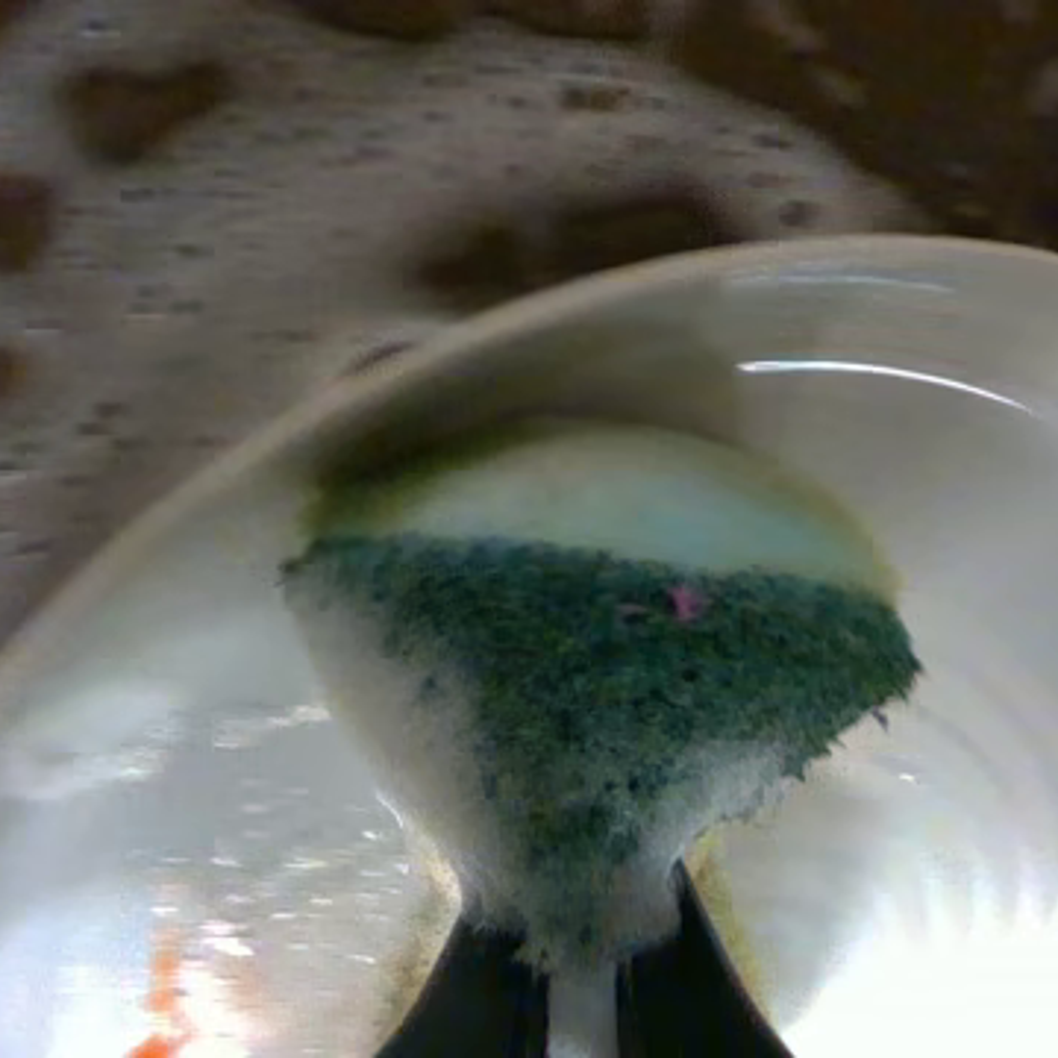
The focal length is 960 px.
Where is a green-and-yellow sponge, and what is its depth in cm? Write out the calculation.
Pixel: (606, 692)
Edges: (482, 436), (728, 819)
Size in pixels = sqrt((728 - 482)^2 + (819 - 436)^2) = 455 px
Physical size: about 4.0 cm
Depth = focal length * physical size / size in pixels = 960 * 4.0 / 455 = 8.4 cm
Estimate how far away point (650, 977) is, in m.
0.06
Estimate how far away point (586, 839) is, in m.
0.08
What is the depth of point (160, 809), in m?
0.10
